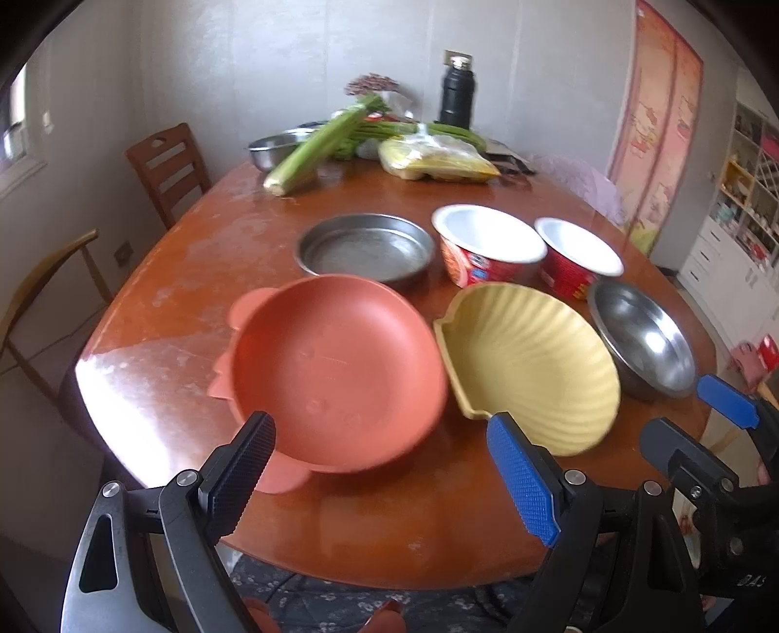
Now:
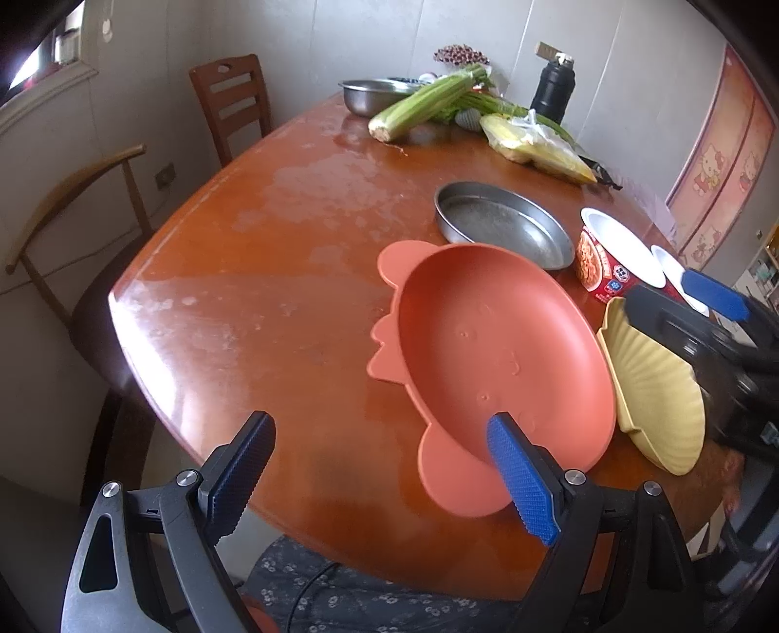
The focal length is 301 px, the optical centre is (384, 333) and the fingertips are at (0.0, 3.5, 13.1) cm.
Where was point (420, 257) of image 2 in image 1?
[261, 301]
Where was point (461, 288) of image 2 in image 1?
[304, 317]
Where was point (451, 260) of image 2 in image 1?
[294, 296]
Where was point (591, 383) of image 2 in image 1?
[419, 376]
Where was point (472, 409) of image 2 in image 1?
[302, 416]
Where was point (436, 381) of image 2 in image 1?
[275, 398]
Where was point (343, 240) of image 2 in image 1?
[225, 298]
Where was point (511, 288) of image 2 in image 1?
[348, 306]
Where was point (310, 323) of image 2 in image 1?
[196, 368]
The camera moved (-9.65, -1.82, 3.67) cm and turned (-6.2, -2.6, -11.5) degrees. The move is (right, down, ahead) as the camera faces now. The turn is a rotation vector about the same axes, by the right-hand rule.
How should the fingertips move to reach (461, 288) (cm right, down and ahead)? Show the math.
Same point in image 1: (304, 317)
Lens distortion: small
Without the rotation = (304, 317) rotated by (6.2, 2.6, 11.5) degrees = (325, 270)
Parallax in x = 325 - 461 = -136 px
Pixels from centre = 325 - 384 = -59 px
Depth = (focal length * move right - pixels from centre * move ahead) / parallax = (301 * (-9.65) - (-59) * 3.67) / (-136) = (-2904.65 - (-216.53)) / (-136) = -2688.12 / (-136) = 19.8 cm
Right of the camera ≈ 5.2 cm
Down from the camera ≈ -3.0 cm
Offset = (right, down, depth) - fingertips = (5.2, -3.0, 19.8) - (0.0, 3.5, 13.1) = (5.2, -6.5, 6.7) cm
Between the fingers? no
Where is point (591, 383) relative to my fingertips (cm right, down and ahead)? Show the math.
Same point in image 1: (419, 376)
Lens distortion: too large to triangulate
Depth by eye ≈ 14.9 cm
Right of the camera ≈ 12.6 cm
Down from the camera ≈ 3.0 cm
Offset = (right, down, depth) - fingertips = (12.6, 3.0, 14.9) - (0.0, 3.5, 13.1) = (12.6, -0.5, 1.8) cm
Between the fingers? no
